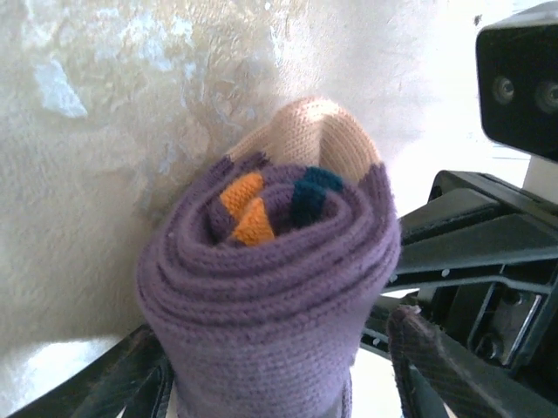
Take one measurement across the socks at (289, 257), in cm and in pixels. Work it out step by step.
Real span ~ 5.8 cm
Opposite edges: (139, 257), (398, 257)
Apparent span = 398 - 139 = 259 px
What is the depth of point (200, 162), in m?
0.098
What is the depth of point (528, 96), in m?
0.105
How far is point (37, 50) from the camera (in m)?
0.064
